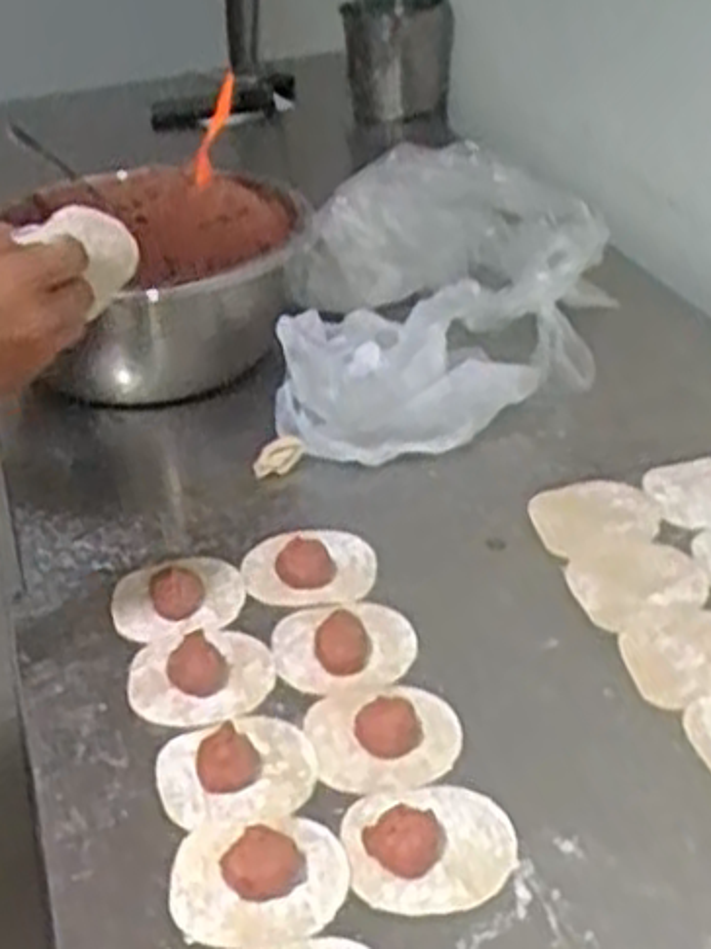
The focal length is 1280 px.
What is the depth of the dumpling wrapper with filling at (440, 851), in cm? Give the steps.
Edges: (342, 845), (518, 845)
Physical span ~ 8.7 cm
Span in the image = 518 - 342 = 176 px
Depth = focal length * physical span / span in the image = 1280 * 8.7 / 176 = 63.3 cm
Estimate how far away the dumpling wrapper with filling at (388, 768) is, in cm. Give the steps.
Edges: (312, 749), (463, 727)
Physical span ~ 8.2 cm
Span in the image = sqrt((463 - 312)**2 + (749 - 727)**2) = 153 px
Depth = focal length * physical span / span in the image = 1280 * 8.2 / 153 = 68.6 cm
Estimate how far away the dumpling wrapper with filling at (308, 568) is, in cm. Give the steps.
Edges: (240, 573), (377, 561)
Physical span ~ 8.7 cm
Span in the image = sqrt((377 - 240)**2 + (573 - 561)**2) = 138 px
Depth = focal length * physical span / span in the image = 1280 * 8.7 / 138 = 80.7 cm
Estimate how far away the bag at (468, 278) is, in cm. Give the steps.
Edges: (294, 301), (614, 301)
Physical span ~ 25.1 cm
Span in the image = 614 - 294 = 320 px
Depth = focal length * physical span / span in the image = 1280 * 25.1 / 320 = 100.4 cm
